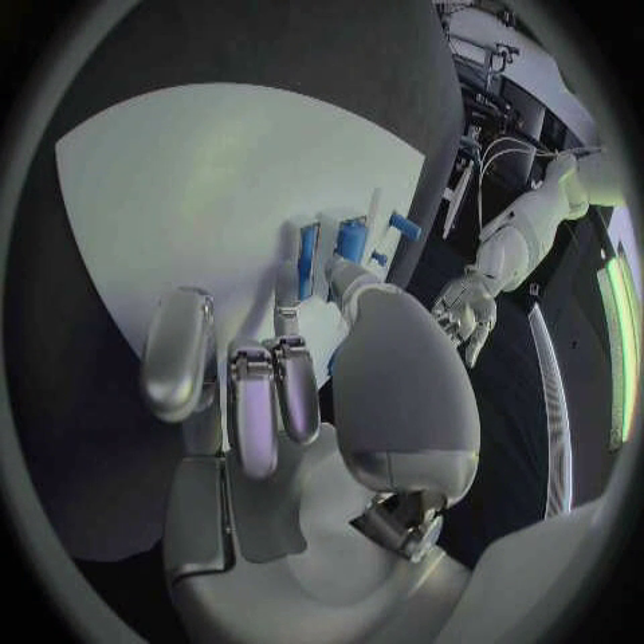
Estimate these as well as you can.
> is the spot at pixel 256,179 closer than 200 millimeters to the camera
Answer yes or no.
Yes
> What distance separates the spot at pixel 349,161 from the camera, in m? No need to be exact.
0.13 meters
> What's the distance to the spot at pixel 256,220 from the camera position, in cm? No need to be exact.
10 centimeters
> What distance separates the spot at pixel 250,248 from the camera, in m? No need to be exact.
0.11 meters
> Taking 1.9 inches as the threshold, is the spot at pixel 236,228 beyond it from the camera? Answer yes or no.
Yes
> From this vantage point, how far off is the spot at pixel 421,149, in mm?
217 millimeters
